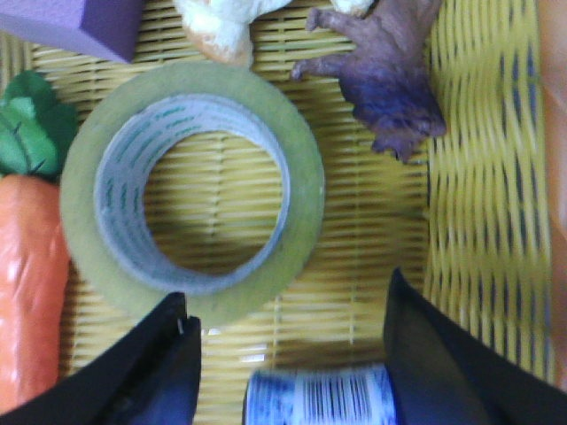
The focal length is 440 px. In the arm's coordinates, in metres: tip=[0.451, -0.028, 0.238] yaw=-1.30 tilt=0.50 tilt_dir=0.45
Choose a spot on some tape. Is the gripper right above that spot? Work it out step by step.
Tape: pixel (178, 101)
Going straight down, the gripper lands at: (312, 292)
Error right in the image ≈ -0.053 m
Error up in the image ≈ 0.085 m
Image right, in the arm's axes = (cos(yaw), sin(yaw)) = (cos(-1.30), sin(-1.30)) = (0.267, -0.964)
Image up, in the arm's axes = (-sin(yaw), cos(yaw)) = (0.964, 0.267)
Move = error right × image right + error up × image up = -0.053 × (0.267, -0.964) + 0.085 × (0.964, 0.267) = (0.068, 0.074) m
Target = tip + move = (0.451, -0.028) + (0.068, 0.074) = (0.519, 0.046) m
Distance to move = √(0.068² + 0.074²) = 0.100 m
Lined up (within 0.02 m)? 0.100 ≥ 0.02, so no
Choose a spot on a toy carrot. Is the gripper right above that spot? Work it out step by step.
Toy carrot: pixel (38, 126)
Going straight down, the gripper lands at: (312, 292)
Error right in the image ≈ -0.123 m
Error up in the image ≈ 0.081 m
Image right, in the arm's axes = (cos(yaw), sin(yaw)) = (cos(-1.30), sin(-1.30)) = (0.267, -0.964)
Image up, in the arm's axes = (-sin(yaw), cos(yaw)) = (0.964, 0.267)
Move = error right × image right + error up × image up = -0.123 × (0.267, -0.964) + 0.081 × (0.964, 0.267) = (0.045, 0.140) m
Target = tip + move = (0.451, -0.028) + (0.045, 0.140) = (0.496, 0.112) m
Distance to move = √(0.045² + 0.140²) = 0.147 m
Lined up (within 0.02 m)? 0.147 ≥ 0.02, so no
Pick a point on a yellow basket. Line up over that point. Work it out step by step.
Yellow basket: pixel (457, 216)
Going straight down, the gripper lands at: (312, 292)
Error right in the image ≈ 0.069 m
Error up in the image ≈ 0.035 m
Image right, in the arm's axes = (cos(yaw), sin(yaw)) = (cos(-1.30), sin(-1.30)) = (0.267, -0.964)
Image up, in the arm's axes = (-sin(yaw), cos(yaw)) = (0.964, 0.267)
Move = error right × image right + error up × image up = 0.069 × (0.267, -0.964) + 0.035 × (0.964, 0.267) = (0.052, -0.057) m
Target = tip + move = (0.451, -0.028) + (0.052, -0.057) = (0.503, -0.085) m
Distance to move = √(0.052² + (-0.057)²) = 0.077 m
Lined up already (within 0.02 m)? 0.077 ≥ 0.02, so no
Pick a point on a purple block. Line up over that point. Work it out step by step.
Purple block: pixel (99, 28)
Going straight down, the gripper lands at: (312, 292)
Error right in the image ≈ -0.090 m
Error up in the image ≈ 0.123 m
Image right, in the arm's axes = (cos(yaw), sin(yaw)) = (cos(-1.30), sin(-1.30)) = (0.267, -0.964)
Image up, in the arm's axes = (-sin(yaw), cos(yaw)) = (0.964, 0.267)
Move = error right × image right + error up × image up = -0.090 × (0.267, -0.964) + 0.123 × (0.964, 0.267) = (0.095, 0.120) m
Target = tip + move = (0.451, -0.028) + (0.095, 0.120) = (0.546, 0.092) m
Distance to move = √(0.095² + 0.120²) = 0.153 m
Lined up already (within 0.02 m)? 0.153 ≥ 0.02, so no
